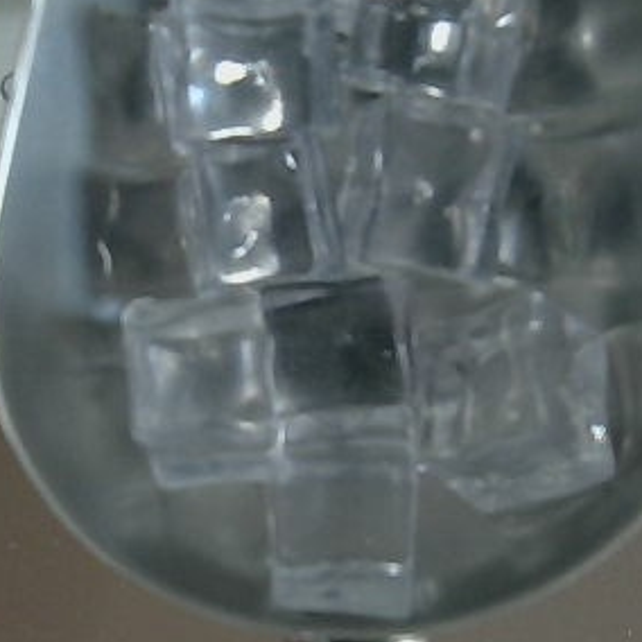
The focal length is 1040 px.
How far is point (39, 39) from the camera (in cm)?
13.6
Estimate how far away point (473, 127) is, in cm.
13.4
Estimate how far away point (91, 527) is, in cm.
12.5
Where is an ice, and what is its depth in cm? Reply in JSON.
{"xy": [200, 353], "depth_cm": 13.3}
